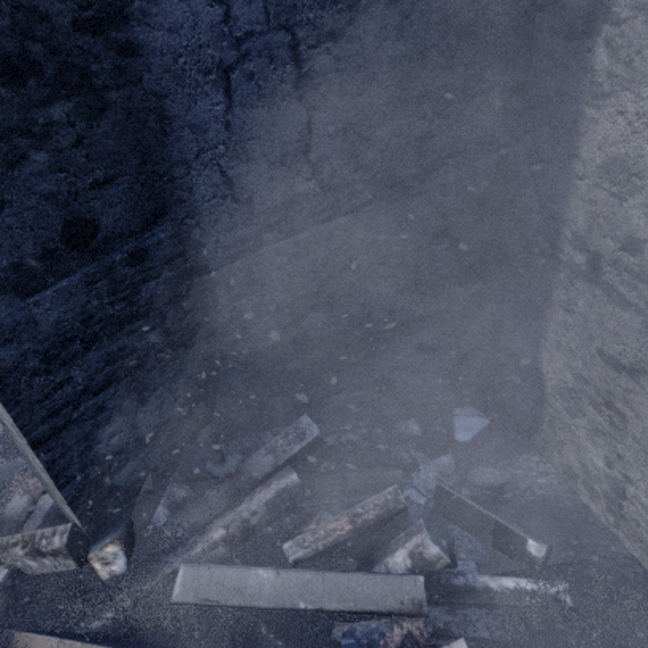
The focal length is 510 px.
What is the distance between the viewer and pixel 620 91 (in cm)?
285

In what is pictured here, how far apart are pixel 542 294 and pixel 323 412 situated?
6.33 feet

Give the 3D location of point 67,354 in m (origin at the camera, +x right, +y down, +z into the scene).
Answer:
(-1.47, 0.19, 2.81)

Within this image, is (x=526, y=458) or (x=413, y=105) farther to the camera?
(x=526, y=458)

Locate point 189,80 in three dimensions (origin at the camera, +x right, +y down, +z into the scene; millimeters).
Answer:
(-757, -1337, 2916)

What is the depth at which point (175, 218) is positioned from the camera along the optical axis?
3230mm

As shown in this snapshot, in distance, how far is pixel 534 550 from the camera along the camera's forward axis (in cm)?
325

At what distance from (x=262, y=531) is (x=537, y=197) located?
2.94 m

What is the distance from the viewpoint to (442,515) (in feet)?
12.1

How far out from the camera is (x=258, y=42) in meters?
2.94

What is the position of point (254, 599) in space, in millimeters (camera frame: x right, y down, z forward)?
(-415, 1645, 2862)

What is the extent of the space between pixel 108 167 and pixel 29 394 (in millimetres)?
1328

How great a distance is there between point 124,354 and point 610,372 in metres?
3.07

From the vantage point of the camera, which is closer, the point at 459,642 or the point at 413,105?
the point at 459,642

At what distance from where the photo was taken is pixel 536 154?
3.57 meters

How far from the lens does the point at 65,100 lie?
2.57 m

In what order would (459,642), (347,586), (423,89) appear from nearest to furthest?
(459,642), (347,586), (423,89)

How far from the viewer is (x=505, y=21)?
3.28m

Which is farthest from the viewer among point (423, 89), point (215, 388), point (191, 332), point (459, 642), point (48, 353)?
point (215, 388)

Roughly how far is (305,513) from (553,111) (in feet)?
10.1

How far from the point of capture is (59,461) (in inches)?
114

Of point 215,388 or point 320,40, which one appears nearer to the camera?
point 320,40

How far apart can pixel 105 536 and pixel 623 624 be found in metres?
3.18
